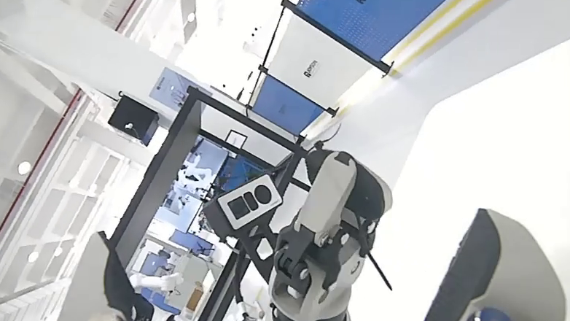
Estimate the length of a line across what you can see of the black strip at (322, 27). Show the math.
Physical size ≈ 105.3 cm
Endpoints: (282, 0), (388, 71)
Size in pixels = sqrt((388 - 282)^2 + (71 - 0)^2) = 128 px
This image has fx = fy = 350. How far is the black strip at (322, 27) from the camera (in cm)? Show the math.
Depth = focal length * physical size / size in pixels = 350 * 105.3 / 128 = 287.9 cm
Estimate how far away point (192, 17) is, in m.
4.579
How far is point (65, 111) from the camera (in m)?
3.824
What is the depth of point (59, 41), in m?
2.484
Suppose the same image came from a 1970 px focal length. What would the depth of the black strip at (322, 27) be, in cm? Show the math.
Depth = focal length * physical size / size in pixels = 1970 * 105.3 / 128 = 1620.6 cm
